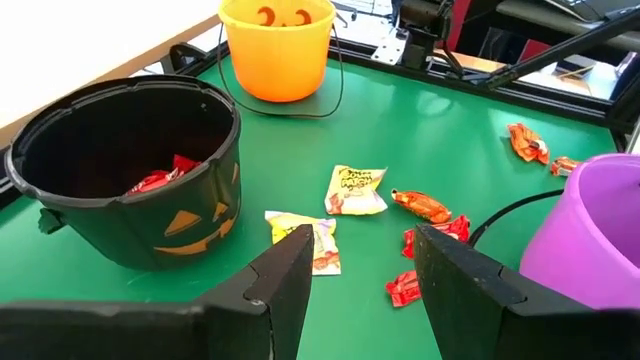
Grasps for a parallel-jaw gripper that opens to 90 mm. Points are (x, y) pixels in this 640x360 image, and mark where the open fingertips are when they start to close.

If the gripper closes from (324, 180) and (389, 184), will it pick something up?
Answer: Yes

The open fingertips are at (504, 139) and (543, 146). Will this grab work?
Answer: Yes

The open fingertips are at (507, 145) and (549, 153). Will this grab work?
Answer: Yes

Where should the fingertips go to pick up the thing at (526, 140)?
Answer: [[501, 145], [552, 150]]

